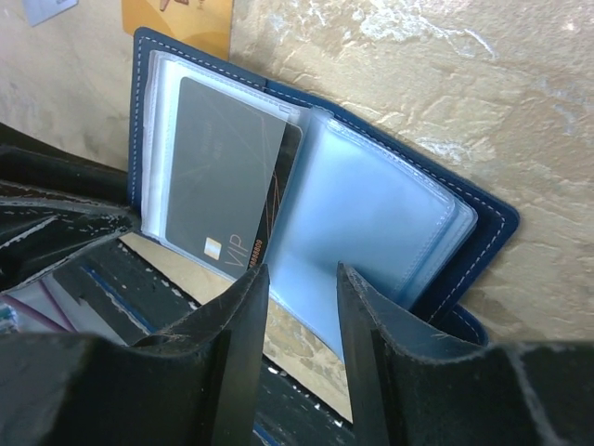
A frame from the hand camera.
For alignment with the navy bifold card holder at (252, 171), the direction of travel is left.
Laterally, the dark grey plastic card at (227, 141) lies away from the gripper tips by 29 mm left.
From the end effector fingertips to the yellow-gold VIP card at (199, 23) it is 121 mm.
